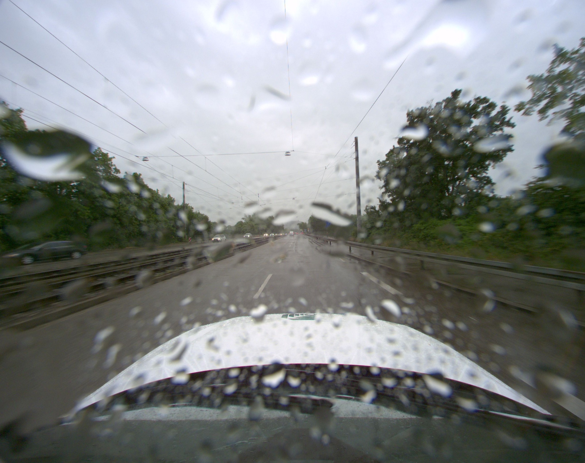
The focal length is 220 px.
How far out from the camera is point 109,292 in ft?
17.0

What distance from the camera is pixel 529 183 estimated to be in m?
7.90

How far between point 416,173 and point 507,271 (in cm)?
1070

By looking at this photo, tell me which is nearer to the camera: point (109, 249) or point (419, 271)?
point (419, 271)

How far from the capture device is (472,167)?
14.0m

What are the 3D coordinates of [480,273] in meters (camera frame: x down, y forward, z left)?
(1.28, 6.57, -5.52)

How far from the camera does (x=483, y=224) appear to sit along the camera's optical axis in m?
10.7

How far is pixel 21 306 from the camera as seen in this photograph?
430 cm

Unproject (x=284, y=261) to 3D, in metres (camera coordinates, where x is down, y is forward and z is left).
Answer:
(1.60, 11.41, 0.65)

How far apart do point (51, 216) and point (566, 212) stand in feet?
110

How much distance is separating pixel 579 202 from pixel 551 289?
14.5ft

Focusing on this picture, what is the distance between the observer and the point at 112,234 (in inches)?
1068

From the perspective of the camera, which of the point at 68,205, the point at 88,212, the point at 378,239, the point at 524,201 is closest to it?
the point at 524,201

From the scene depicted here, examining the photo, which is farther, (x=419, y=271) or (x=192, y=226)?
(x=192, y=226)

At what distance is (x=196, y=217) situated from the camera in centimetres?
5009

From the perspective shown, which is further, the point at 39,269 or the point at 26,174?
the point at 26,174

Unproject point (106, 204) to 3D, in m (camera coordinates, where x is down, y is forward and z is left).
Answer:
(-2.85, 24.80, 21.52)

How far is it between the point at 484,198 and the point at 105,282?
1818 cm

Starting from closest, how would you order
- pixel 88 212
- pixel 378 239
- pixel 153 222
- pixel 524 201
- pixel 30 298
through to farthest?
pixel 30 298
pixel 524 201
pixel 378 239
pixel 88 212
pixel 153 222

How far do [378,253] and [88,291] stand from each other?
12.4 metres

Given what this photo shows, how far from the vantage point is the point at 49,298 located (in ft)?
15.6

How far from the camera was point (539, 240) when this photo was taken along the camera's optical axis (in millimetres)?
7437

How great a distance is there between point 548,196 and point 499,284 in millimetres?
5118
